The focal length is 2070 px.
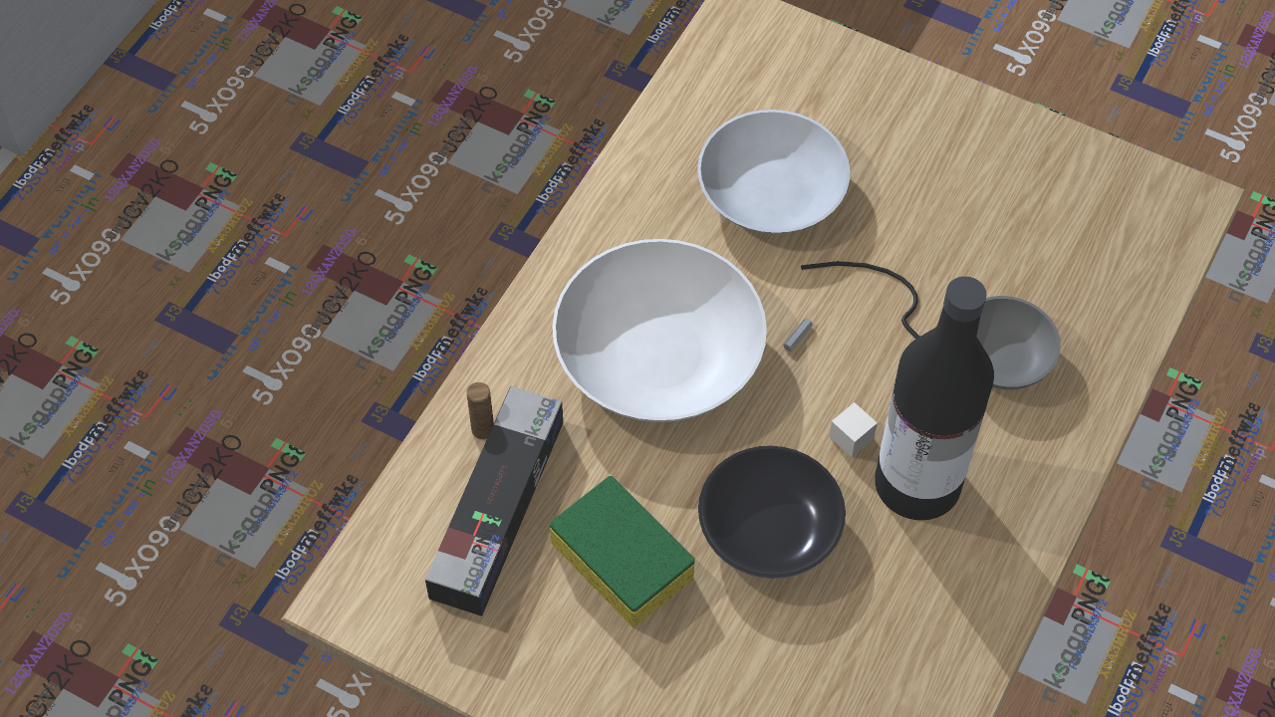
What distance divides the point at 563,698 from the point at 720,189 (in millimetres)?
526

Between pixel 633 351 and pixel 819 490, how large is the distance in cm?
21.8

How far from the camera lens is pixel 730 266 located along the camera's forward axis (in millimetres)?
1866

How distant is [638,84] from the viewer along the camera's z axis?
10.071 ft

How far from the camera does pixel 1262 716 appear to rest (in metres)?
2.557

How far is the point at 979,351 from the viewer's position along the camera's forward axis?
160.9 cm

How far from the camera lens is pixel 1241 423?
277.3cm

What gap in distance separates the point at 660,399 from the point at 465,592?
263mm

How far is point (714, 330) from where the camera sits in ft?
6.156

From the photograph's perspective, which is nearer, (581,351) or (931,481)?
(931,481)

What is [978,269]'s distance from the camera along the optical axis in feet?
6.298

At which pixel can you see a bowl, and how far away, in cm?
(771,512), 178.3 cm

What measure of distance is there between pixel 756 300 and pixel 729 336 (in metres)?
0.044

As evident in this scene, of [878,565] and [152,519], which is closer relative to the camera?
[878,565]

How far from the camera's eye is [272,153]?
3.000 meters

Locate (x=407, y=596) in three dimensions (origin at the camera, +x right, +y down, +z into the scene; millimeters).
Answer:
(-194, 200, 1746)

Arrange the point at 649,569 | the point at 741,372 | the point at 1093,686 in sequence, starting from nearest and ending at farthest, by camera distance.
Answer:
the point at 649,569, the point at 741,372, the point at 1093,686

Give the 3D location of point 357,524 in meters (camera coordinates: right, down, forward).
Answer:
(-0.241, 0.143, 1.780)
